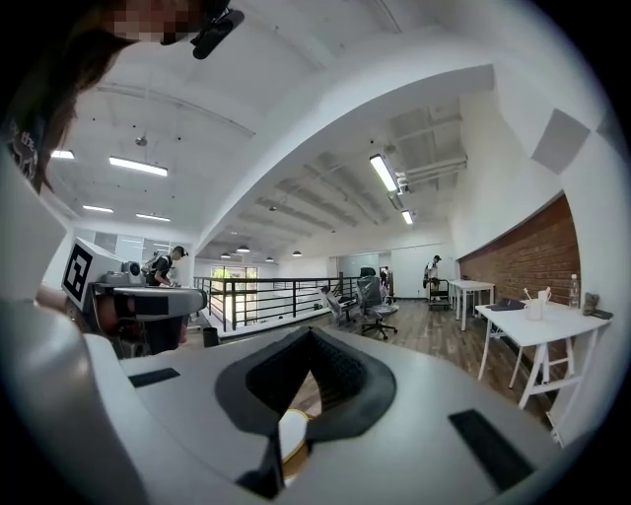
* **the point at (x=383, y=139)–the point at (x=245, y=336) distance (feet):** 13.6
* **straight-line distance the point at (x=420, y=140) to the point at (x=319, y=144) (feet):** 7.4
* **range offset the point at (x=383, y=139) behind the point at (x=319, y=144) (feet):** 3.3
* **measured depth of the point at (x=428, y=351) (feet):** 4.7
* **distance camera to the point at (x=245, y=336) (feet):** 7.1
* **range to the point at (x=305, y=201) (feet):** 14.7
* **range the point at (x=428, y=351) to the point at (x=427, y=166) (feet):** 9.3
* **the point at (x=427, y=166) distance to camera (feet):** 6.2
